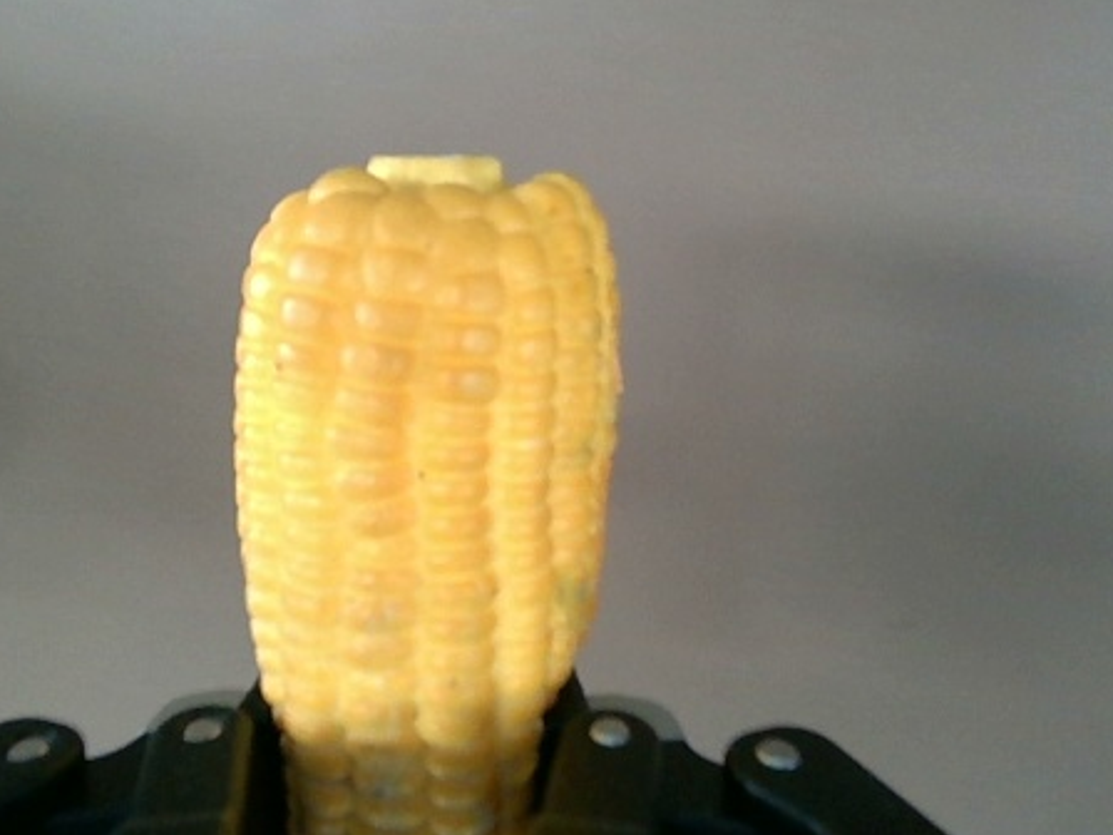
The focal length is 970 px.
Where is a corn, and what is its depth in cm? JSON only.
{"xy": [426, 351], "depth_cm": 10.7}
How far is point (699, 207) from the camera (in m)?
0.382
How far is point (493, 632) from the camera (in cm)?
11.5
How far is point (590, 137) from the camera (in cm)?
38.2
